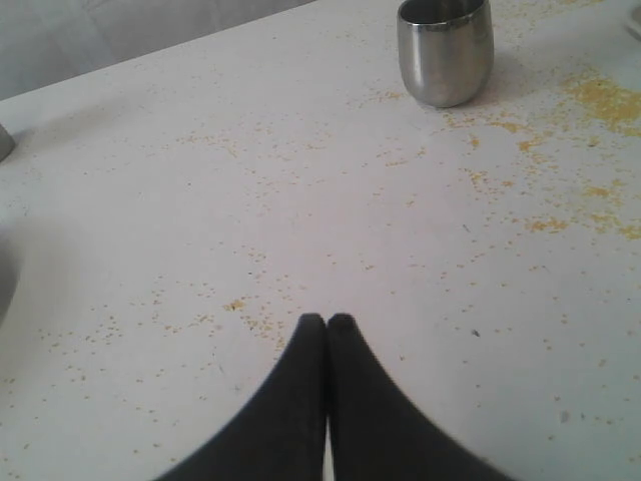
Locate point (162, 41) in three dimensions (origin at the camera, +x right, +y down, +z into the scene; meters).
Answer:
(-0.238, -0.270, 0.757)

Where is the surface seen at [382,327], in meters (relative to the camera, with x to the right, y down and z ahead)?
(0.035, 0.059, 0.270)

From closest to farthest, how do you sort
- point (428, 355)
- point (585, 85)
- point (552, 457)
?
1. point (552, 457)
2. point (428, 355)
3. point (585, 85)

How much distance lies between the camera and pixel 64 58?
0.753m

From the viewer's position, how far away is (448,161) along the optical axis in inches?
14.14

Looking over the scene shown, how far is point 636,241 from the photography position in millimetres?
272

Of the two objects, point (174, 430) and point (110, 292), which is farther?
point (110, 292)

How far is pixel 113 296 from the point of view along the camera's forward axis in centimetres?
34.1

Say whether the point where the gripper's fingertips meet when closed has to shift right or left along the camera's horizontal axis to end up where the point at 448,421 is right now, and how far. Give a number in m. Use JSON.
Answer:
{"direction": "right", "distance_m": 0.057}

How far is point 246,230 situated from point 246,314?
7.7cm

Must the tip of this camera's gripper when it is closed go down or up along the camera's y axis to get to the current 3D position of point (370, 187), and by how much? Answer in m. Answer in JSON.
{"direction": "up", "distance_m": 0.054}

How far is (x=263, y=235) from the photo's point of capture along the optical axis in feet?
1.146

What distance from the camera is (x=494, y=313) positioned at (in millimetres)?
260

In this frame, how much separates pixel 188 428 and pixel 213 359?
39mm

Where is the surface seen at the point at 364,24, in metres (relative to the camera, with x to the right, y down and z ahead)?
(0.052, -0.223, 0.570)

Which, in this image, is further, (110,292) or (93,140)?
(93,140)

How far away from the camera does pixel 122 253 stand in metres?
0.374

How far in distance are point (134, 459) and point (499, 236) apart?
0.763 ft

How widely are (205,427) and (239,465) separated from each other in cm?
20.9

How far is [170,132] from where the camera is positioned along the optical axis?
1.644ft

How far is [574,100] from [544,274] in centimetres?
17.1

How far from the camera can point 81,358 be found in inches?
12.06

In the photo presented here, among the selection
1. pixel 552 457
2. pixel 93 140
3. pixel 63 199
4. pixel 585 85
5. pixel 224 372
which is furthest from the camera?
pixel 93 140

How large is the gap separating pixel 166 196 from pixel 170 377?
7.09 inches

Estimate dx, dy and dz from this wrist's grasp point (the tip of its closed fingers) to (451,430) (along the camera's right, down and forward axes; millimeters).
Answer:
(57, 63, 102)

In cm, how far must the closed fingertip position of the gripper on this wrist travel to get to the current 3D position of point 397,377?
14.0
